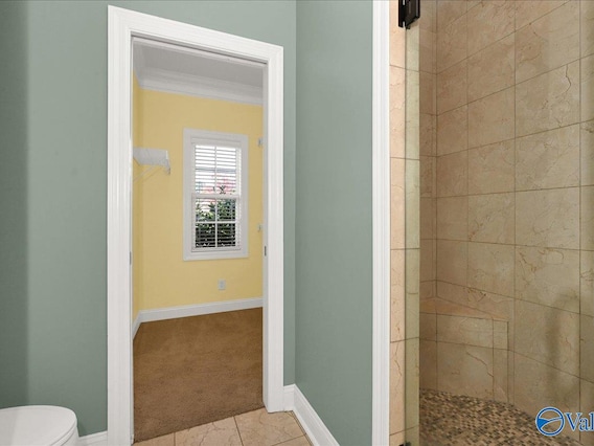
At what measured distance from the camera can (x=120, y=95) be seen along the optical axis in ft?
5.25

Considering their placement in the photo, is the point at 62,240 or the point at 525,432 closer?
the point at 525,432

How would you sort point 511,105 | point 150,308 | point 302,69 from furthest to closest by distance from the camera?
point 150,308
point 302,69
point 511,105

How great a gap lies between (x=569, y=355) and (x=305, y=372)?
1.22 m

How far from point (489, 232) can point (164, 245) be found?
3.27m

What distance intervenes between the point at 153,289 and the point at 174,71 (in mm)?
2428

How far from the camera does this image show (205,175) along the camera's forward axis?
3866 millimetres

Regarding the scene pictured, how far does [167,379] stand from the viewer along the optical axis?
2.30 metres

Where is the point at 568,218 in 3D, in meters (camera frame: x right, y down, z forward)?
(1.02, -0.02, 1.12)

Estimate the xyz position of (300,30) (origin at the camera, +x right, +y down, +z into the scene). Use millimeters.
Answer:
(25, -1163, 1884)

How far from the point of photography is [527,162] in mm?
1291

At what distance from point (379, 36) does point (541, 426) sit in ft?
5.08

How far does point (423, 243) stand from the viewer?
1.22 metres

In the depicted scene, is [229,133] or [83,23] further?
[229,133]

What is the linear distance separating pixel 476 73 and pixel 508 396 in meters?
1.48

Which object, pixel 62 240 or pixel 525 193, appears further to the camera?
pixel 62 240

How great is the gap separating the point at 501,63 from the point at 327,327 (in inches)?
59.4

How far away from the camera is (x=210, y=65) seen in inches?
131

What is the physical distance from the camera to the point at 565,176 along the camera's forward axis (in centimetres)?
114

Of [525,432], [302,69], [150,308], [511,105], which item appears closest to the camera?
[525,432]

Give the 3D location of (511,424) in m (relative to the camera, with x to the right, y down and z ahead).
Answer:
(0.83, 0.78, 1.17)

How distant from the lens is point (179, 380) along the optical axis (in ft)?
7.49

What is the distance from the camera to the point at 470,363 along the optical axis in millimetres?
1431
